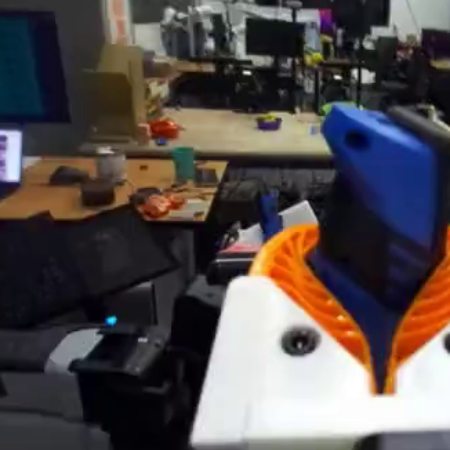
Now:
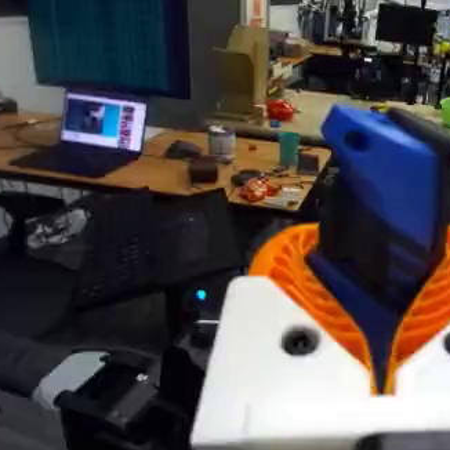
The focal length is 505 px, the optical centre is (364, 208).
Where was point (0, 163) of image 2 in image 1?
out of view
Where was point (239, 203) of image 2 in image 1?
[145, 219]
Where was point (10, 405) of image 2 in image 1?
[17, 384]
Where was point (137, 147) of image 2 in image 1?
[16, 176]
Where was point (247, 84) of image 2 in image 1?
[126, 105]
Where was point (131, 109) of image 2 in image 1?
[4, 138]
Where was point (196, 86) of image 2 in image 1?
[73, 109]
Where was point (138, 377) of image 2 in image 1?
[139, 340]
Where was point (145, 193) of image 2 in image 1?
[47, 218]
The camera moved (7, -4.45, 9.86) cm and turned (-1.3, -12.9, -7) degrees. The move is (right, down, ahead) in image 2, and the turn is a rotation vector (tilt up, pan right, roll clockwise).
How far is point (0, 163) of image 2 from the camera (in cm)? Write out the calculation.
Same point in image 1: out of view, so can't triangulate
Depth by eye ≈ 158.8 cm
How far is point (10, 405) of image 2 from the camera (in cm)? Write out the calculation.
Same point in image 1: (17, 384)
Lens distortion: small
With the camera's turn undone = (17, 384) rotated by (1.3, 12.9, 7) degrees = (150, 320)
Parallax in x = 150 - 10 = 140 px
Pixels from centre = 150 - 364 = -214 px
Depth = (focal length × move right - pixels from centre × move ahead) / parallax = (505 × 7 - (-214) × 9.86) / 140 = (3535 - (-2110.04)) / 140 = 5645.04 / 140 = 40.3 cm
